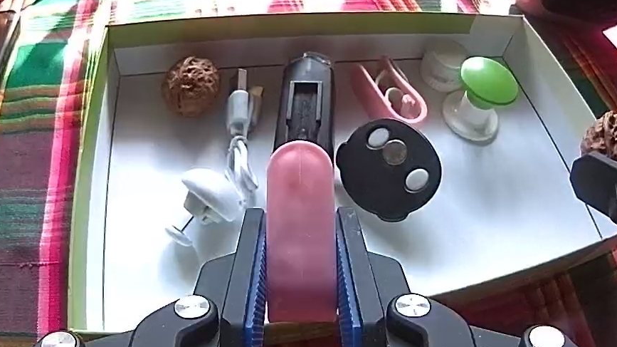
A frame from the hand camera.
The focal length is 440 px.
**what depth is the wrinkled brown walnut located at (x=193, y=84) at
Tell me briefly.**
19.7 centimetres.

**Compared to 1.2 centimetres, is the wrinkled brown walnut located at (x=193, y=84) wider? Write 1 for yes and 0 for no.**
1

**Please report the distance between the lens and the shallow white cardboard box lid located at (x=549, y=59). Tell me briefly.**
22.4 centimetres from the camera.

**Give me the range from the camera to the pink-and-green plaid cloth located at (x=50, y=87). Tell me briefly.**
Somewhere near 21.5 centimetres.

